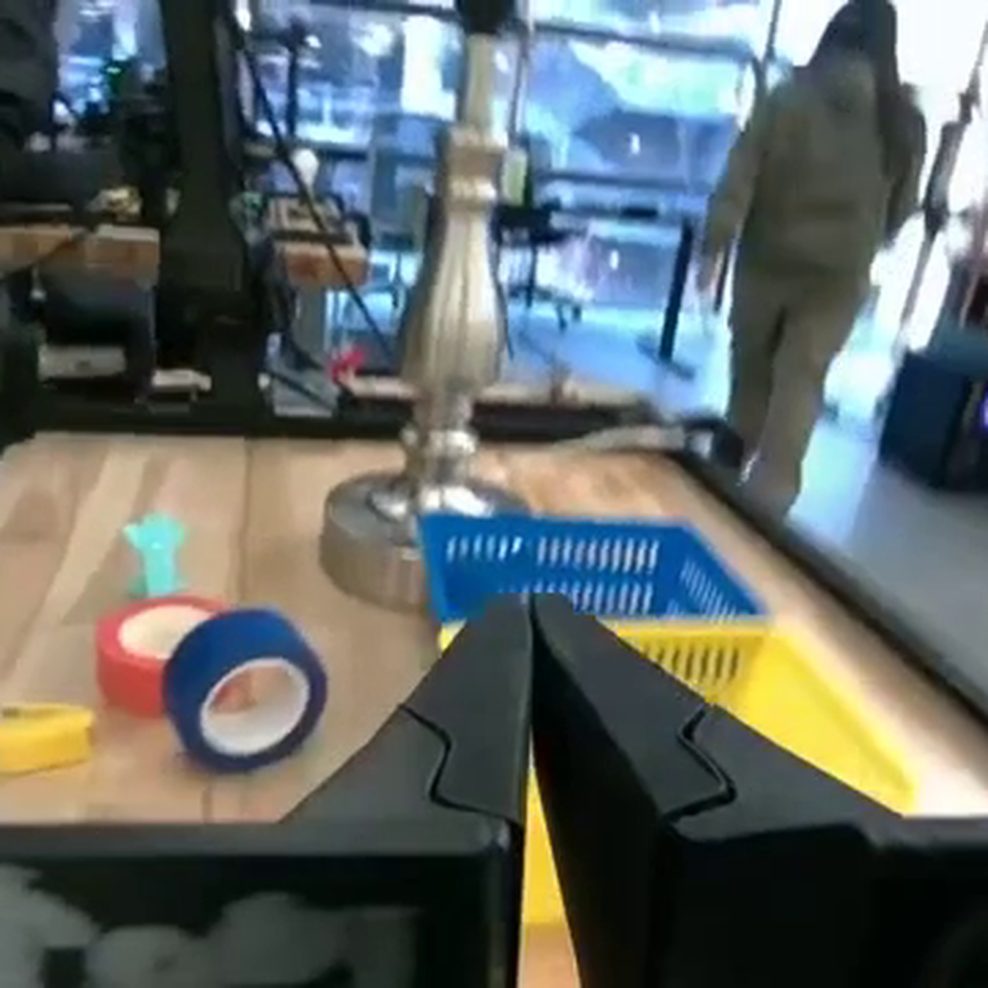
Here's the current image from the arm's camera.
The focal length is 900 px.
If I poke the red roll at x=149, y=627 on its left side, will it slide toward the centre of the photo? yes
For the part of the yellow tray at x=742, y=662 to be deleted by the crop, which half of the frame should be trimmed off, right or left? right
